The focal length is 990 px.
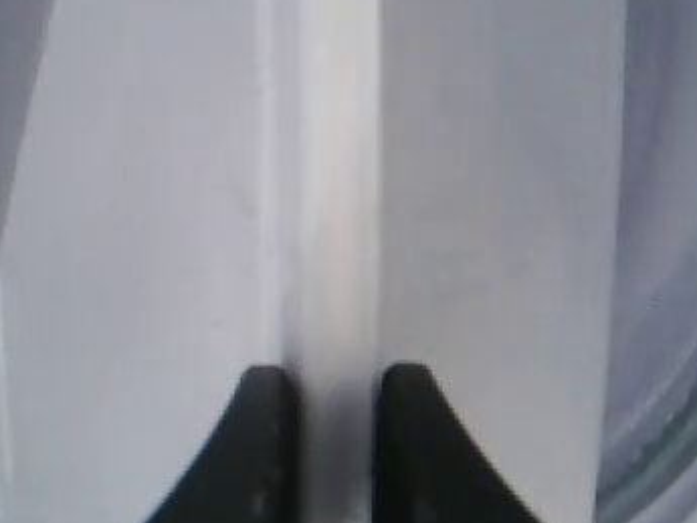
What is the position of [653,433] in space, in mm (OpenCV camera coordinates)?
(58, 32, 195)

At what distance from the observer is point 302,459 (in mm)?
112

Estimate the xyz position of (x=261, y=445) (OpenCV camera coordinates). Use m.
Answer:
(-0.008, 0.017, 0.097)

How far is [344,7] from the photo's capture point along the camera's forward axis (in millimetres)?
99

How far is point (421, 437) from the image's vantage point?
3.89 inches

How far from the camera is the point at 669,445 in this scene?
0.192m

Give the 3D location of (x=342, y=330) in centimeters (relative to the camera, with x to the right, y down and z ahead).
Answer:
(-0.1, 0.7, 10.6)

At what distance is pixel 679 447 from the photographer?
0.621 feet

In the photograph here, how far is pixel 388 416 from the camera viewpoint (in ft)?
0.342

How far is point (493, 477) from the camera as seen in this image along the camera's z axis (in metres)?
0.092

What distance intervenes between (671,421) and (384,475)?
104mm

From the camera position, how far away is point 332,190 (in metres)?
0.103

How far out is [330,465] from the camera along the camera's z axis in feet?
0.370
